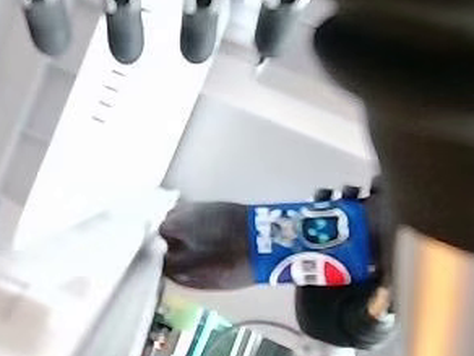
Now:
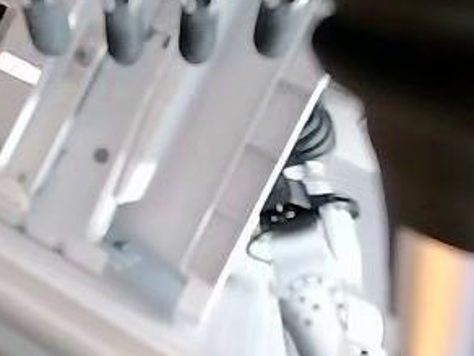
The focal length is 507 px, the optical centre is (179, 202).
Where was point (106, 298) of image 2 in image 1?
out of view
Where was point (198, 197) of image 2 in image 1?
[6, 120]
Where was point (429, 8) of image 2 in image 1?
on the gripper
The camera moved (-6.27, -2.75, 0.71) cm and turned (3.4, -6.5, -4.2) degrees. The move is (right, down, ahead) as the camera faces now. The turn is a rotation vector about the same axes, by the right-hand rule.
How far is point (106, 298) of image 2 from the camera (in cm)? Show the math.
In image 1: out of view, so can't triangulate
Depth ~ 23.7 cm
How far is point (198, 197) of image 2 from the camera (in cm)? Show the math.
In image 1: (6, 120)
Lens distortion: small
Corrected for the turn = (6, 120) rotated by (-3.4, 6.5, 4.2) degrees = (74, 143)
Disparity in x = 74 - 198 = -124 px
Pixels from centre = 74 - 179 = -105 px
Depth = (focal length * move right - pixels from centre * move ahead) / disparity = (507 * (-6.27) - (-105) * 0.71) / (-124) = (-3178.89 - (-74.55)) / (-124) = -3104.34 / (-124) = 25.0 cm
